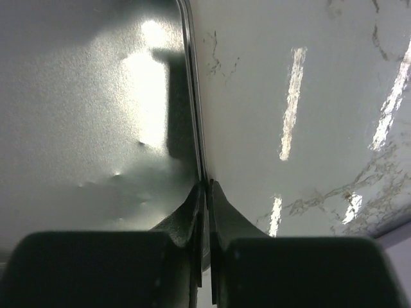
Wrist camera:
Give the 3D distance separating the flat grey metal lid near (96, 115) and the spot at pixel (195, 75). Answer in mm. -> 55
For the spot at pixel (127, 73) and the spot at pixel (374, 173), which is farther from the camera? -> spot at pixel (374, 173)
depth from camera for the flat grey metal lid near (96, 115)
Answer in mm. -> 129
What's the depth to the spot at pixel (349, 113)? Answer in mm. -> 127
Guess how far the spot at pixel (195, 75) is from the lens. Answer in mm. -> 117
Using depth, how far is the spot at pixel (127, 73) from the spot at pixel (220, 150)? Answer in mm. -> 61
